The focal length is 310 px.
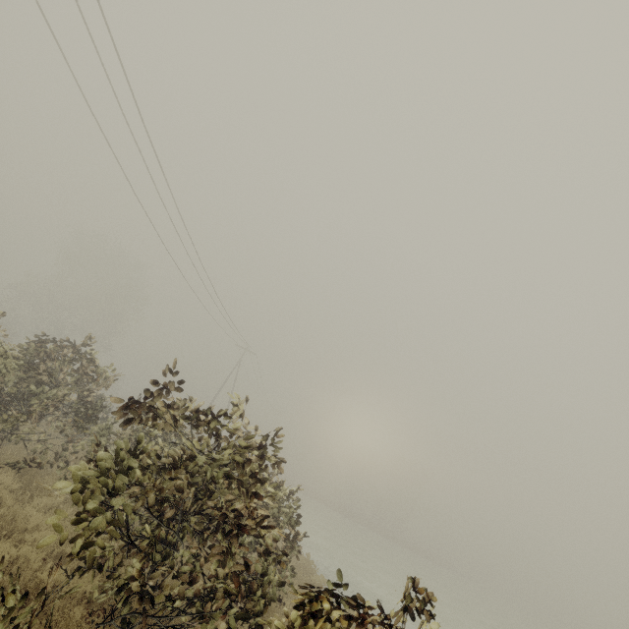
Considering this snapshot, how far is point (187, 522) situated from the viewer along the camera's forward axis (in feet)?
15.4

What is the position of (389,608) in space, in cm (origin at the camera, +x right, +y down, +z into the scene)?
(350, 1370, 1463)

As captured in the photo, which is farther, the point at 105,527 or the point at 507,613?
the point at 507,613

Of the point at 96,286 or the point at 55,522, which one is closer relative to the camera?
the point at 55,522

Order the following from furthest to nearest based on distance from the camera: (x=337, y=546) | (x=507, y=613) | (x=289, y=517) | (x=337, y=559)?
1. (x=507, y=613)
2. (x=337, y=546)
3. (x=337, y=559)
4. (x=289, y=517)

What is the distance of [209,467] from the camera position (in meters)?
4.22

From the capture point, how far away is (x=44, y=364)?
8672mm

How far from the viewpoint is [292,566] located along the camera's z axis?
26.6 feet

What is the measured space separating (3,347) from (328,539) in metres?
26.7

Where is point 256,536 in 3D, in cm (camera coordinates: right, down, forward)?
(-89, 339, 481)

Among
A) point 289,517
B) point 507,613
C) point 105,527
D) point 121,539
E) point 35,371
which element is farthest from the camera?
point 507,613

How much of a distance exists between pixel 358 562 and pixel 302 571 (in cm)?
1427

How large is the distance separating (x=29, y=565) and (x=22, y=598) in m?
2.96

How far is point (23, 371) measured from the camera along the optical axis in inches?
333

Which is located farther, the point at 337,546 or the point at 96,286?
the point at 96,286

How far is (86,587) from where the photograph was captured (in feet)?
16.1
